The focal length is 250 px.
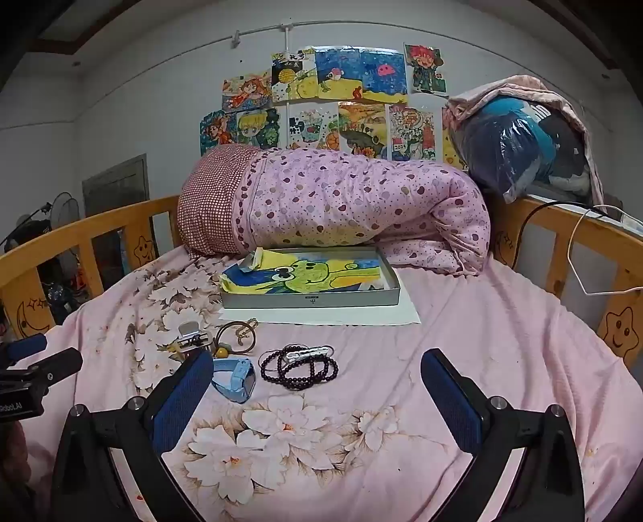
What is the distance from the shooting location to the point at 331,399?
263 millimetres

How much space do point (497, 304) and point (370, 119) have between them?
3.828ft

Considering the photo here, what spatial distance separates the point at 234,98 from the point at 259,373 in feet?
4.808

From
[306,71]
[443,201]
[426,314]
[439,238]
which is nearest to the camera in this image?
[426,314]

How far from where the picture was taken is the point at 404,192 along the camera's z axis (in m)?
0.527

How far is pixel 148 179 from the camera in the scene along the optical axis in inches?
51.45

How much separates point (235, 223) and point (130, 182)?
4.676ft

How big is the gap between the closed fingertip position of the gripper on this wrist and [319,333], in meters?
0.267

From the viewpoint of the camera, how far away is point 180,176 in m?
1.298

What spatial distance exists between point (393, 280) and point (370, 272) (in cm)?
10.6

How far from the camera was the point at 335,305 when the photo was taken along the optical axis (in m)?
0.456

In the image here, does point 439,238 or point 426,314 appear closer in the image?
point 426,314

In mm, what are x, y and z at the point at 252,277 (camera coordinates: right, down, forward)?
(-160, -5, 599)

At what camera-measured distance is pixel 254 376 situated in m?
0.296

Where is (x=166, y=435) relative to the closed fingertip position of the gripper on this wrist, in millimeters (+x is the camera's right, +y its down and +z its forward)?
(-52, 16, -70)

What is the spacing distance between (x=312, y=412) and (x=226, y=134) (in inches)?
57.38

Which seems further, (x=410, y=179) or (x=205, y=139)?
(x=205, y=139)

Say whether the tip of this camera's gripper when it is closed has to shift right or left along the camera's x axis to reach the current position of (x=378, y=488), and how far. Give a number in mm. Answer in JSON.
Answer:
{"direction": "right", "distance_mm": 53}

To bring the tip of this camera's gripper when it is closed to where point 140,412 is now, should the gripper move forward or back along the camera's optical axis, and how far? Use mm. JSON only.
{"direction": "back", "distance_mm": 73}

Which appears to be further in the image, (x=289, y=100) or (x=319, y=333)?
(x=289, y=100)

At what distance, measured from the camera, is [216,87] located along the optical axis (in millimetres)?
1058

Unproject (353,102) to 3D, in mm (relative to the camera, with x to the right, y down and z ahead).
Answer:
(193, -955, 1072)

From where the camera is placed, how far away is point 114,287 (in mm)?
479

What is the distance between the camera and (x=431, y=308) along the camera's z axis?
420 millimetres

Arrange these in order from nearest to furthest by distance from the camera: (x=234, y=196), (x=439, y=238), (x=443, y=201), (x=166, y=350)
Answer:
(x=166, y=350) → (x=443, y=201) → (x=439, y=238) → (x=234, y=196)

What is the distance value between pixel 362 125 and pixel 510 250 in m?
1.007

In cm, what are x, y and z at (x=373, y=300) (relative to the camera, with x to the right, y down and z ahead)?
(10.4, 3.9, 44.9)
